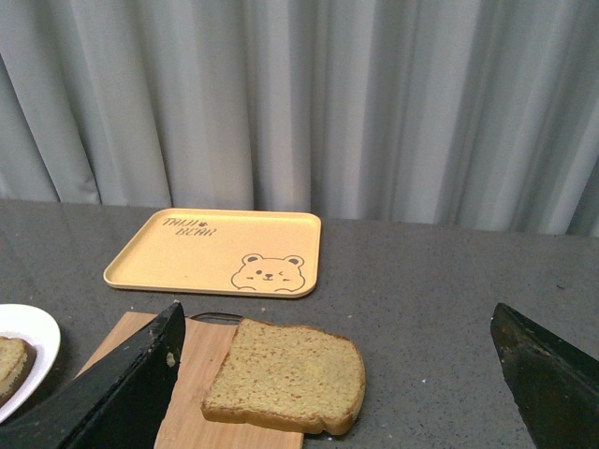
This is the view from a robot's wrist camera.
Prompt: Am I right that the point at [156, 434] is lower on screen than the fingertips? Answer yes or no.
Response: Yes.

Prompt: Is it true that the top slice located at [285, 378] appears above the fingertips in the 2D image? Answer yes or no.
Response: No.

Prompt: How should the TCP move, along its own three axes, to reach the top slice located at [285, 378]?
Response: 2.2 cm left, 24.0 cm down and 16.7 cm forward.

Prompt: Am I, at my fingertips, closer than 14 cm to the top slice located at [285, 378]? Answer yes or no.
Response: No.

